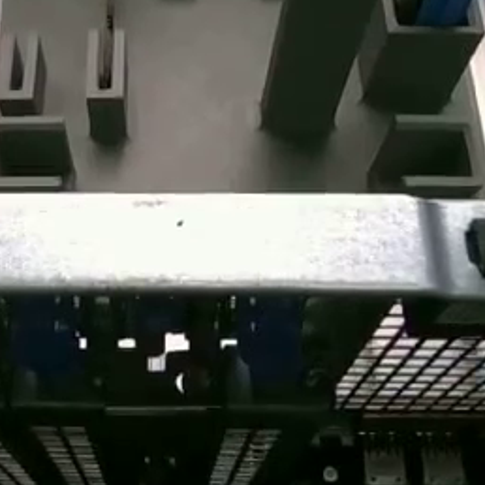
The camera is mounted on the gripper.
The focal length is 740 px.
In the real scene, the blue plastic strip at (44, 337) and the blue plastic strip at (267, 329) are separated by 0.040 metres, point to point.
